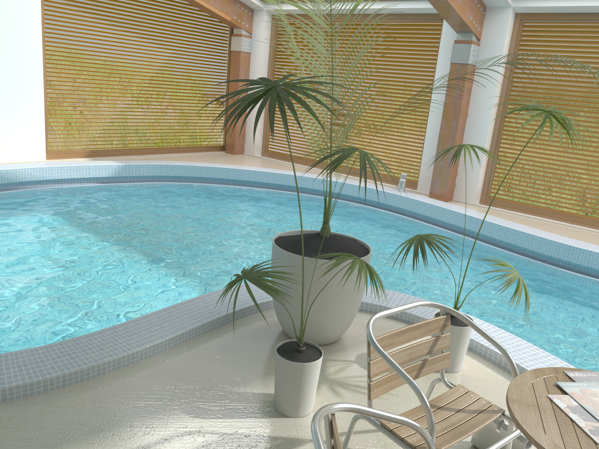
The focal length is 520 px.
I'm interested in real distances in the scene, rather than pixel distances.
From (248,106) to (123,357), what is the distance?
170 centimetres

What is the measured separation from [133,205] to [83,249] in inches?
80.2

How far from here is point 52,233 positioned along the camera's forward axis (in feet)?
19.4

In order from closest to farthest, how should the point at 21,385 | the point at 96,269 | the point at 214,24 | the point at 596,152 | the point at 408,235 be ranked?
the point at 21,385
the point at 96,269
the point at 408,235
the point at 596,152
the point at 214,24

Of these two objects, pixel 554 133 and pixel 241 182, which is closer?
pixel 554 133

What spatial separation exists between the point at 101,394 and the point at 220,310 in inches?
42.3

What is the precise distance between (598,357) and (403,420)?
3325mm

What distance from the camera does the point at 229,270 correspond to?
531 centimetres

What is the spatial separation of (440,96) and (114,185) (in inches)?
221

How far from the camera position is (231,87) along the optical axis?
1125cm

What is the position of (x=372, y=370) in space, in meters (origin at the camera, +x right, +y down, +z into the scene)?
(0.30, 0.60, 2.13)

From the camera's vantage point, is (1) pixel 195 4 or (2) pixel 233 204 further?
(1) pixel 195 4

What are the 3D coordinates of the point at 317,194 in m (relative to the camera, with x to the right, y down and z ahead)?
(0.32, -0.53, 9.36)

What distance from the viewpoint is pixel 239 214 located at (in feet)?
24.7

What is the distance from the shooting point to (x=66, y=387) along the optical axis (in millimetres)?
2724

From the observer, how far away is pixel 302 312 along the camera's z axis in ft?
8.56

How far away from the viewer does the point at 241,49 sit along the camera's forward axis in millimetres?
10904

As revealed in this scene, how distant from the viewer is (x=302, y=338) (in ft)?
8.69

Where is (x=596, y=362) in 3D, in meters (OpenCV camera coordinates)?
(2.36, 1.10, 4.13)

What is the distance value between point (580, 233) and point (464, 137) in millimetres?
2317

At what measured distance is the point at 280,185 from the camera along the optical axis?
9474mm

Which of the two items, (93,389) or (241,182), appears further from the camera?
(241,182)

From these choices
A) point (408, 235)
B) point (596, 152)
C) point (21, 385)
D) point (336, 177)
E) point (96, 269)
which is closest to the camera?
point (21, 385)
